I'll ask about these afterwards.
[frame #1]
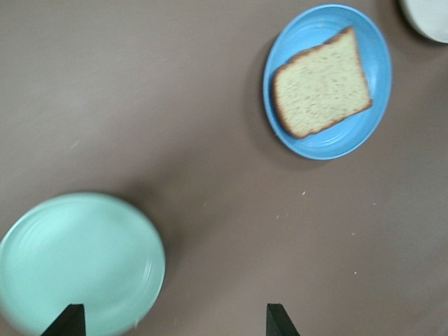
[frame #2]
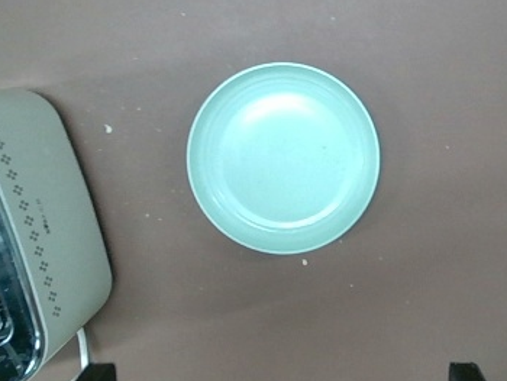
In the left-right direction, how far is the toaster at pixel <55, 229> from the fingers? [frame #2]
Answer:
Something like 9 in left.
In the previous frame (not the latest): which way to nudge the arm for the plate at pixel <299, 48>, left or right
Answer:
I'd say right.
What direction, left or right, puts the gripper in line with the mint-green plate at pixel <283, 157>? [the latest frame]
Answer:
Left, judging by the image.
